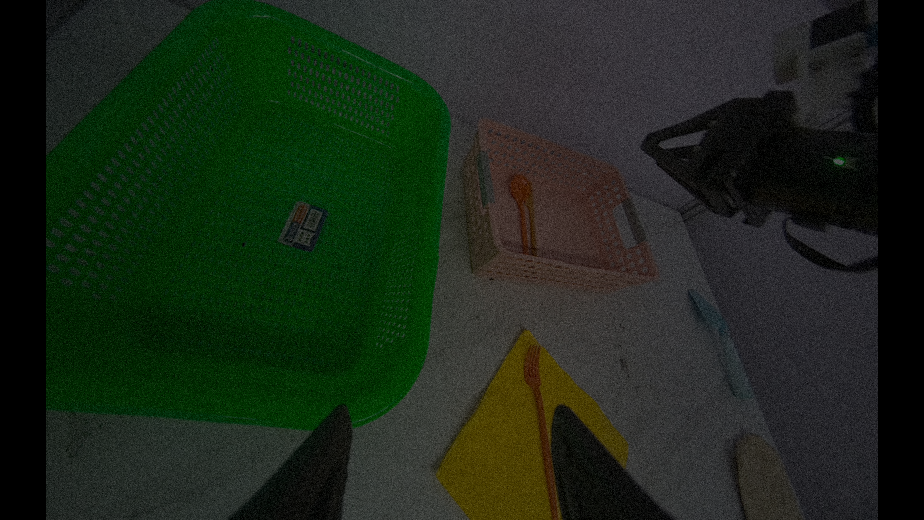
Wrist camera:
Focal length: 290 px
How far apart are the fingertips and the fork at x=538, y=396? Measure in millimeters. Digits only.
308
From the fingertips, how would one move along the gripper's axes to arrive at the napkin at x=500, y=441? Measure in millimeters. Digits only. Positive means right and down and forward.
(+53, +227, +140)
